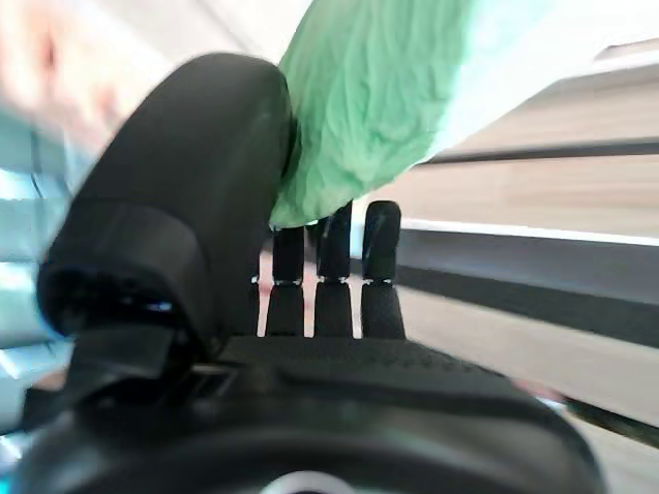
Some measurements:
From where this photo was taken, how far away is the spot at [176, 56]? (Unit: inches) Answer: 9.1
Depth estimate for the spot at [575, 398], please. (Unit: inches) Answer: 9.4
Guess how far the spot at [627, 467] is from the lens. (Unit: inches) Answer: 8.3
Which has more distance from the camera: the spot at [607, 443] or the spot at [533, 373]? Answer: spot at [533, 373]
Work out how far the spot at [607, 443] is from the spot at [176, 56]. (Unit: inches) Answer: 16.0
